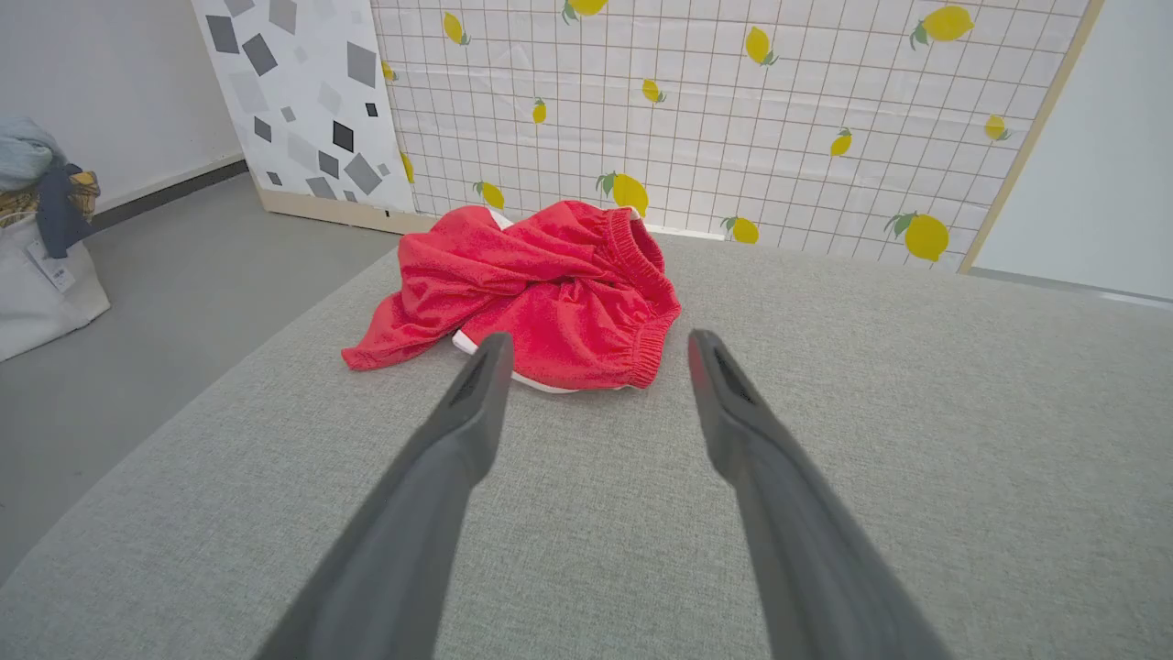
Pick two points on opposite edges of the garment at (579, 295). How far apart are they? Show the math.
Actual size ≈ 18.9 cm
Opposite edges: (403, 279), (679, 305)
Size in pixels = √((679 - 403)² + (305 - 279)²) = 277 px
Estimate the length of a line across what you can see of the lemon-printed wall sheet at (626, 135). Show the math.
Actual size ≈ 121.8 cm
Opposite edges: (397, 135), (1025, 135)
Size in pixels = 1025 - 397 = 628 px
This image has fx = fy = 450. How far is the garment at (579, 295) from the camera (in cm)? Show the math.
Distance = focal length × actual size / size in pixels = 450 × 18.9 / 277 = 30.7 cm
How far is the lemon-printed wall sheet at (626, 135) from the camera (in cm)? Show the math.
Distance = focal length × actual size / size in pixels = 450 × 121.8 / 628 = 87.3 cm
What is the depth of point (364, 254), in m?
1.145
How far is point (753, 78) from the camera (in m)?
0.778
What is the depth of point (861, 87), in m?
0.739
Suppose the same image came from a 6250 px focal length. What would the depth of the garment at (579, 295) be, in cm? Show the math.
Distance = focal length × actual size / size in pixels = 6250 × 18.9 / 277 = 426.4 cm
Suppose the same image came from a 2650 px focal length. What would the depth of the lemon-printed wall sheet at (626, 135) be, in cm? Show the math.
Distance = focal length × actual size / size in pixels = 2650 × 121.8 / 628 = 514.0 cm
